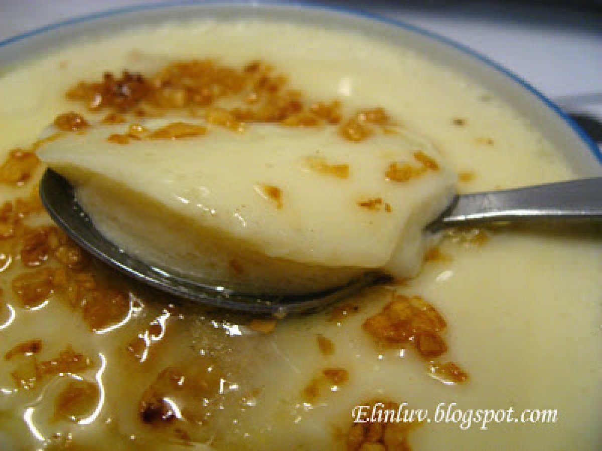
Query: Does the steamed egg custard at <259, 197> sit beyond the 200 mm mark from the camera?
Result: No.
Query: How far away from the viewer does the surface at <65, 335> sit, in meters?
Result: 0.101 m.
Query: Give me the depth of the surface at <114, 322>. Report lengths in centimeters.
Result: 10.3 cm.
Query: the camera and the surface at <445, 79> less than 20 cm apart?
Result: Yes.
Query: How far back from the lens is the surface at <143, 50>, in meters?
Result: 0.147 m.
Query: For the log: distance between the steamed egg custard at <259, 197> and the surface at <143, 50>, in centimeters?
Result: 6.2 cm.
